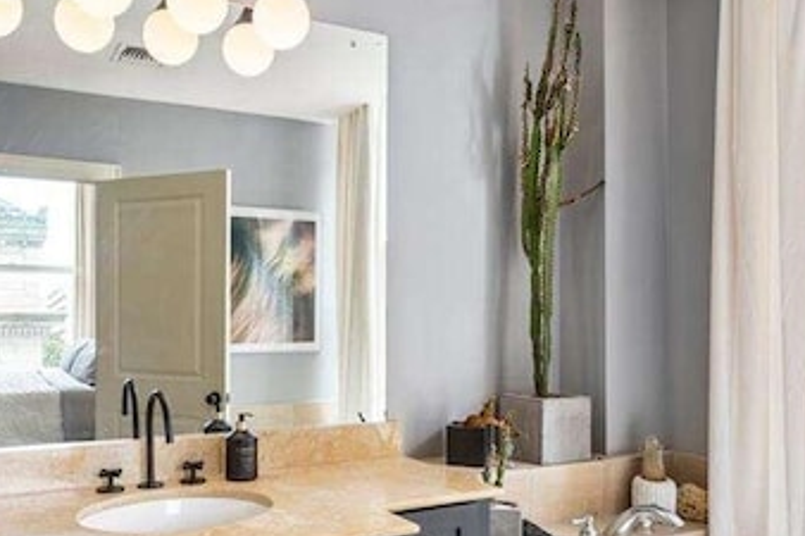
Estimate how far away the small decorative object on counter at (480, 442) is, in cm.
224.6
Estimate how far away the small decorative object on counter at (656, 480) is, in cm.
238.6
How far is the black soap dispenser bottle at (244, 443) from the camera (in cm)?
201.6
